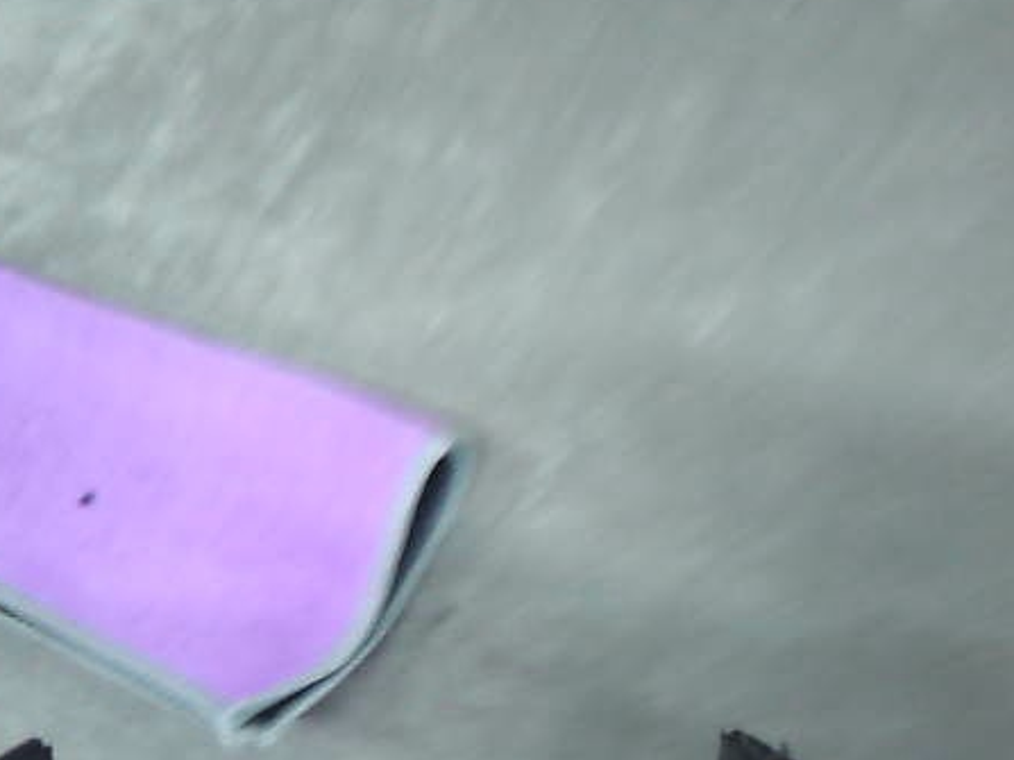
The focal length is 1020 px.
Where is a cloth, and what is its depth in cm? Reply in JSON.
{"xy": [209, 516], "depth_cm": 31.5}
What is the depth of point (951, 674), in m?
0.243
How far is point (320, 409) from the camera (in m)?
0.310
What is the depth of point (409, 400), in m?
0.318
